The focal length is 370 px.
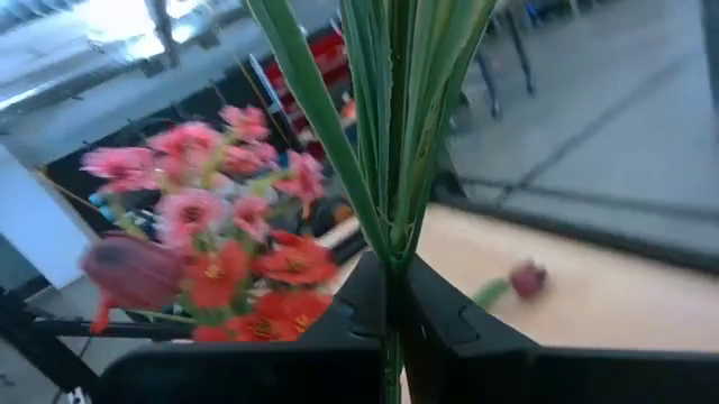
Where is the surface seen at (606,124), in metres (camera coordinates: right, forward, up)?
(1.753, 2.570, 0.573)

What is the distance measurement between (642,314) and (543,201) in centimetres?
198.9

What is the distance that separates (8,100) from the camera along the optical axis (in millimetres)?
3513

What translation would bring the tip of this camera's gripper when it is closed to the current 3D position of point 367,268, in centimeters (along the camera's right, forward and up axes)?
(-0.9, -1.8, 0.2)

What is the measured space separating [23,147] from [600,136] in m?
5.183

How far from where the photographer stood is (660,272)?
1.318 ft

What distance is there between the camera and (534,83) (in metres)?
3.892

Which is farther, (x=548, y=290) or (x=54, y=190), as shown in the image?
(x=54, y=190)

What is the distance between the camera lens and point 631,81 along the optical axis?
113.91 inches

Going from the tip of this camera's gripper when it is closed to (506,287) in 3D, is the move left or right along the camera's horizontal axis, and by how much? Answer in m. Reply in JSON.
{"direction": "right", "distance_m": 0.186}

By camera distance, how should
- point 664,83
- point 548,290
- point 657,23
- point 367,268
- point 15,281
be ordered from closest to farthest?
point 367,268, point 548,290, point 664,83, point 657,23, point 15,281

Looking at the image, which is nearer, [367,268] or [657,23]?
[367,268]

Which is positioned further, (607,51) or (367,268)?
(607,51)

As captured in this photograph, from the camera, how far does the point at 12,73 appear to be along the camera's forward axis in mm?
3371

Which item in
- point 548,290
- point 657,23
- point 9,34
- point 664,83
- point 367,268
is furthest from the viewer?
point 657,23

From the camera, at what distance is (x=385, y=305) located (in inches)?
2.86

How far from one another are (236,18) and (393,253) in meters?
4.495

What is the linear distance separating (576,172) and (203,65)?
3.711m

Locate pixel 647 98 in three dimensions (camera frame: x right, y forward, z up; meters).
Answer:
(2.065, 2.584, 0.763)

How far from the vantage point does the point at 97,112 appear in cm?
374.8

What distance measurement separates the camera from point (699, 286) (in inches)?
14.49

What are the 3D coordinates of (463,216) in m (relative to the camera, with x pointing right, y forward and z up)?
(0.199, 0.704, -0.023)

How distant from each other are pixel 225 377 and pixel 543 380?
0.031 m

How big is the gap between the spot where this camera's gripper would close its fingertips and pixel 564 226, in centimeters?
50.8

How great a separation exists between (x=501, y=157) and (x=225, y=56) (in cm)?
307.4

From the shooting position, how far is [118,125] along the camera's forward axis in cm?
380.6

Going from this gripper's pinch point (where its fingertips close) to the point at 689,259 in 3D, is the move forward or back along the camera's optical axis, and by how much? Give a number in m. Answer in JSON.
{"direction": "forward", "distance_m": 0.282}
